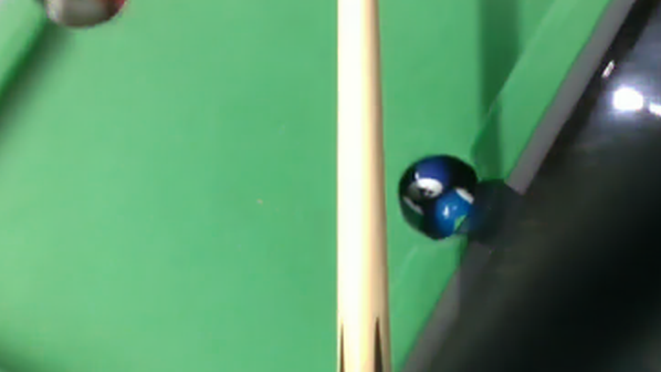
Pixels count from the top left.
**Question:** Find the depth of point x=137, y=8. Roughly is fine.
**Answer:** 35 cm

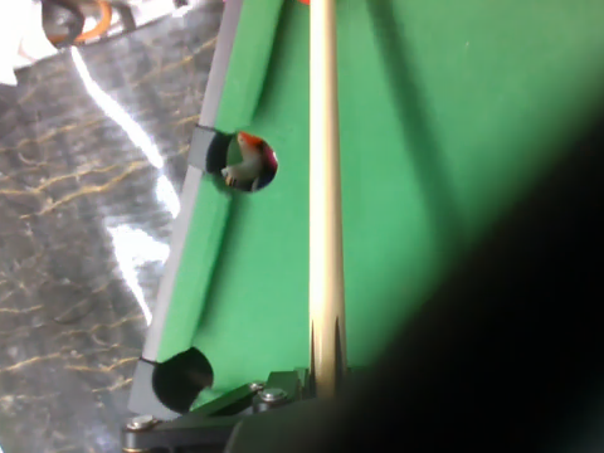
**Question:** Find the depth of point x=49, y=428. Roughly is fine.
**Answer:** 48 cm

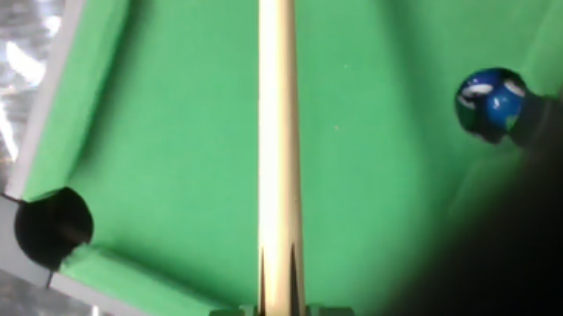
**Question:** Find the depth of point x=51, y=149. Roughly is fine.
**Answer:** 34 cm

